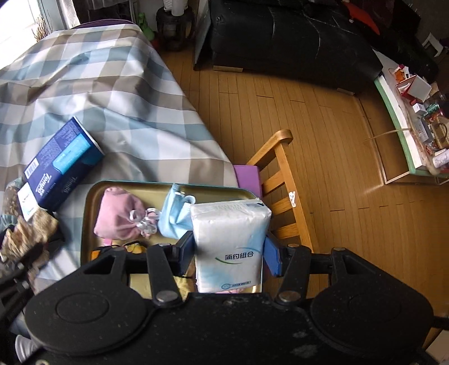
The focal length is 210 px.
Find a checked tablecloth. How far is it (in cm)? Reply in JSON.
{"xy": [98, 84], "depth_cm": 38.2}
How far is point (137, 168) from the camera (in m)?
0.349
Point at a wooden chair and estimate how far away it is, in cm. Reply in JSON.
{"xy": [283, 182], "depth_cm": 35.5}
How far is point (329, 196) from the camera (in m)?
0.863
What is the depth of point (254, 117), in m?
0.914
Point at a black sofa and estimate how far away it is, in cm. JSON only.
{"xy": [281, 42], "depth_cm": 75.1}
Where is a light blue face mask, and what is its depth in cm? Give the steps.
Position in the image: (174, 219)
Edges: (172, 238), (182, 192)
Apparent size = sqrt((182 - 172)^2 + (238 - 192)^2) = 47 px
Real size: about 6.9 cm
Depth = focal length * real size / apparent size = 210 * 6.9 / 47 = 30.8 cm
